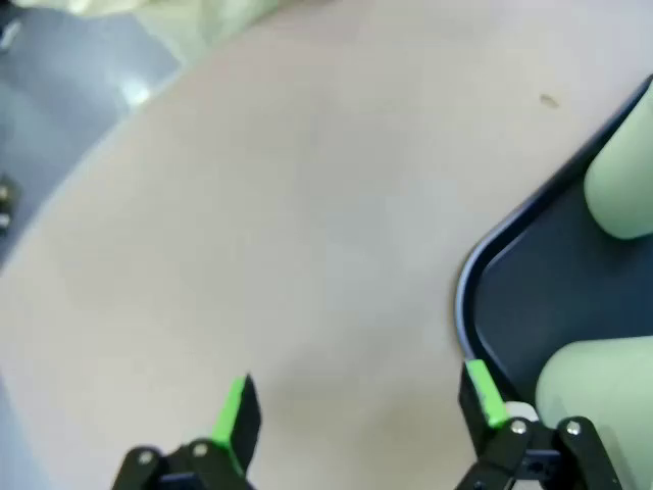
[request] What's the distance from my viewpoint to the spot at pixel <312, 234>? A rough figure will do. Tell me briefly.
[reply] Depth: 10 in.
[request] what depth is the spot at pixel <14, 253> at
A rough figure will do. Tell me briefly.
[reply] Roughly 12 in from the viewpoint.
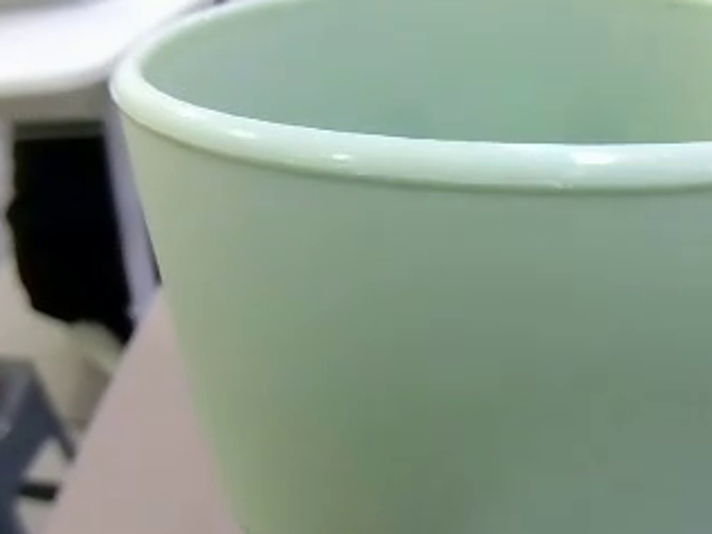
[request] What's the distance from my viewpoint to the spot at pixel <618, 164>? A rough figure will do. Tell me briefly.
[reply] Depth: 2 in.
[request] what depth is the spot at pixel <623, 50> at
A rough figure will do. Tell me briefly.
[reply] Roughly 4 in from the viewpoint.
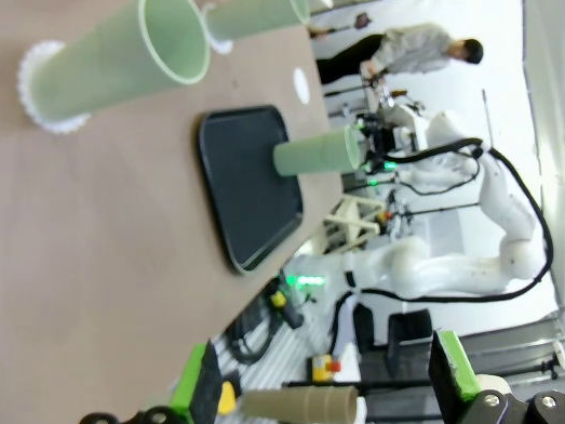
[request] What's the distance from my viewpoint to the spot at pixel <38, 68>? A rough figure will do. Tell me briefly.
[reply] Depth: 12 in.
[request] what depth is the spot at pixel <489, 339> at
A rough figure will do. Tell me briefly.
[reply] Roughly 157 in from the viewpoint.
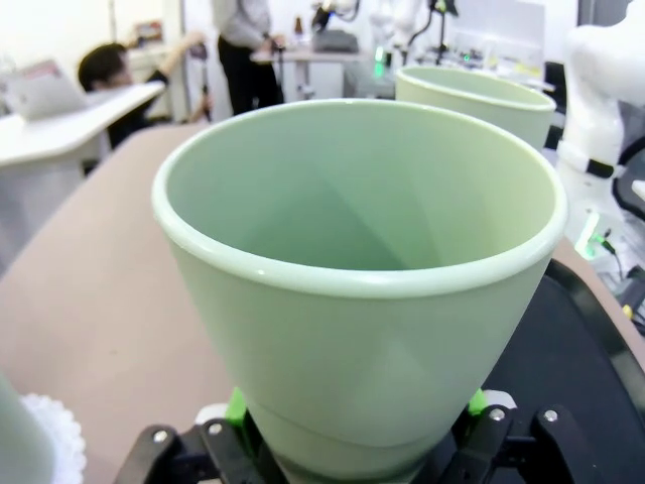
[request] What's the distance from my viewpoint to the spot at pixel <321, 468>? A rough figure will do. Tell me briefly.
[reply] Depth: 4 in.
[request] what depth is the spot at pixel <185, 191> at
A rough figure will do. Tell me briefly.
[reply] Roughly 3 in from the viewpoint.
